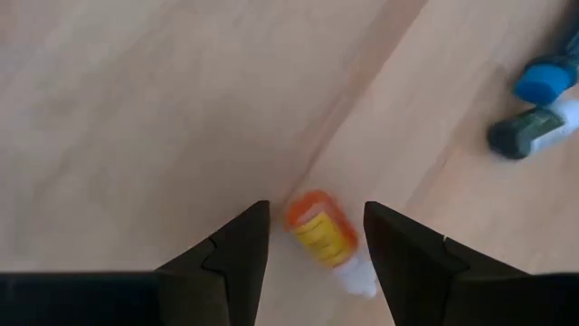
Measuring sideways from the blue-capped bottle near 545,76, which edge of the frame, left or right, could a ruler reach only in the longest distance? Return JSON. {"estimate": "left"}
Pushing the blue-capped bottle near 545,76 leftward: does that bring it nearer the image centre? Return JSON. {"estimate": "yes"}
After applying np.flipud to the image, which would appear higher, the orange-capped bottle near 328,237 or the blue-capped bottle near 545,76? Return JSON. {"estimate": "the orange-capped bottle"}
